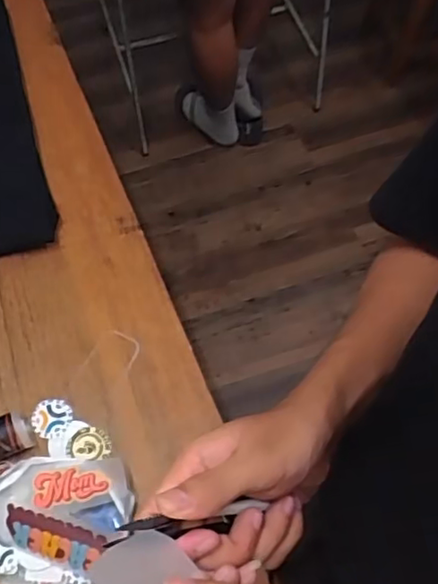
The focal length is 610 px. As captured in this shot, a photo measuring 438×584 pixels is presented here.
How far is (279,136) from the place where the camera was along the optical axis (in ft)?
7.091

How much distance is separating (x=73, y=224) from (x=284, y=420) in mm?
679

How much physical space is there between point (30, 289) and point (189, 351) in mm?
255

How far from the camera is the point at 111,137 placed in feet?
6.804

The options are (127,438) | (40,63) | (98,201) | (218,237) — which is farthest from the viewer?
(218,237)

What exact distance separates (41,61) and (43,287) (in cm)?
46.6

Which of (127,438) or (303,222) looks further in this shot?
(303,222)

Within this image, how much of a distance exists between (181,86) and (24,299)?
1.615 meters

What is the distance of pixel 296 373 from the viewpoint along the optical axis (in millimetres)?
1714

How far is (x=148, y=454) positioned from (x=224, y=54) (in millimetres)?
1371

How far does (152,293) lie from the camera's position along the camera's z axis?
2.942 ft

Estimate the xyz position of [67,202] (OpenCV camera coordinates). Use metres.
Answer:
(-0.238, -0.138, 0.957)

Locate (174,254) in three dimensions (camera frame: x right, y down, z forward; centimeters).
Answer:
(-13.9, -10.8, 186.5)

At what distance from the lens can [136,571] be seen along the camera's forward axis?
9.96 inches

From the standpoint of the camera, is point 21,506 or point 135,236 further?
point 135,236

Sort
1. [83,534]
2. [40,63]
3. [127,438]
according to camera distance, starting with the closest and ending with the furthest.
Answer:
[83,534] < [127,438] < [40,63]

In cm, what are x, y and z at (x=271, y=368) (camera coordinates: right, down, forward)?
(14.4, 21.6, 169.9)

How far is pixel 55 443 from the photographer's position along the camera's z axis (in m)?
0.769

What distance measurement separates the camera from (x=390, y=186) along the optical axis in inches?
18.32

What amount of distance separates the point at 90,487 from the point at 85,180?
1.684ft

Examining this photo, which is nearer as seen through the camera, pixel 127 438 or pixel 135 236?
pixel 127 438

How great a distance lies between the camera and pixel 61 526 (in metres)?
0.673

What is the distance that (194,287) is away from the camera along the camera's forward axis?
1821mm
